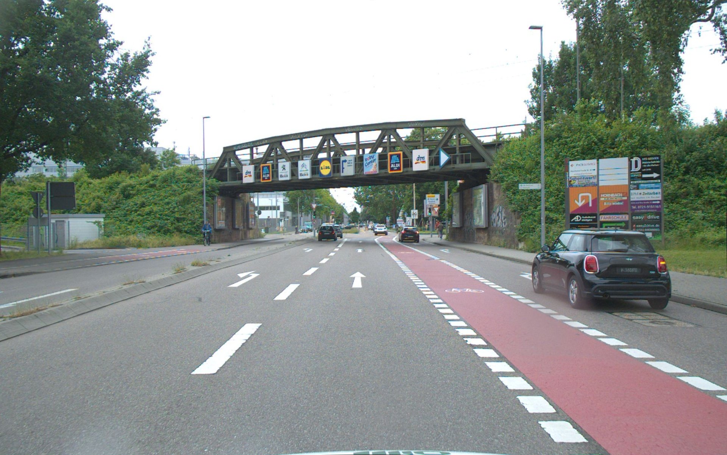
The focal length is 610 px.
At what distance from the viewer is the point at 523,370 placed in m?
6.49

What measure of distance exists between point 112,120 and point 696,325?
2670 cm

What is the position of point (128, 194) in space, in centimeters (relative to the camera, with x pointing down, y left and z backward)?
(-267, 2281, -5778)

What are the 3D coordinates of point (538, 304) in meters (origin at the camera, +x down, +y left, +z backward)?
(1.46, -3.19, -11.56)

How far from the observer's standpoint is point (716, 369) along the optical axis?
6508 mm

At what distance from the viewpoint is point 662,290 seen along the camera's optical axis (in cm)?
1033

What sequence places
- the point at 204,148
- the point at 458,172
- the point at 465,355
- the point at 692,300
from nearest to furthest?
the point at 465,355, the point at 692,300, the point at 458,172, the point at 204,148

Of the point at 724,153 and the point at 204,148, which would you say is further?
the point at 204,148

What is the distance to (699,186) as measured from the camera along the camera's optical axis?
97.5 ft

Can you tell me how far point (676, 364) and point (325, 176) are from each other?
43853 mm

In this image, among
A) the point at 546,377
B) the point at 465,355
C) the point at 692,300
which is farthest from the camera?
the point at 692,300

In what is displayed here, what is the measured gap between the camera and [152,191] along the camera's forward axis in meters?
56.5

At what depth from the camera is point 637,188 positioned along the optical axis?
25984 mm

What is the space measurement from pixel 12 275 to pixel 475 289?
1649 cm

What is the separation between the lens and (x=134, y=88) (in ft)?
104

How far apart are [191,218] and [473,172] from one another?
2349 centimetres

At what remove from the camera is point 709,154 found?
30.6m

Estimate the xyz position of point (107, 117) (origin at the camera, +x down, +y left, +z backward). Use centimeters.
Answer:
(-478, 1237, -2884)

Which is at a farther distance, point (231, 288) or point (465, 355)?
point (231, 288)

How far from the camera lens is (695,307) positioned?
445 inches

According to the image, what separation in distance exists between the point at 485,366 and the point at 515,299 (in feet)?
20.0

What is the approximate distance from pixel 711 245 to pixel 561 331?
1852 centimetres
